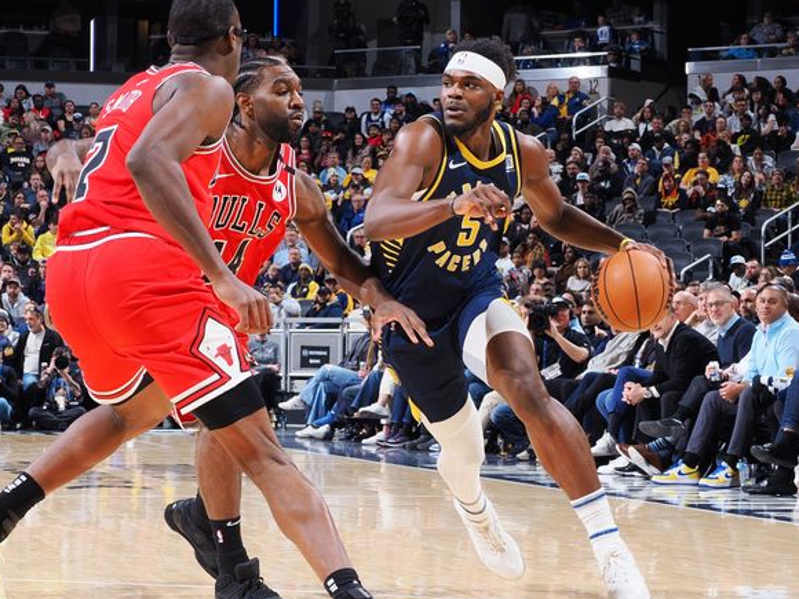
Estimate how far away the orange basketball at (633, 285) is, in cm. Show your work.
Edge pixels: (633, 248), (633, 332)
True span ≈ 30.8 cm
Span in pixels = 332 - 248 = 84 px
Focal length ≈ 1500 px
Depth = focal length · true span / span in pixels = 1500 · 30.8 / 84 = 550.0 cm
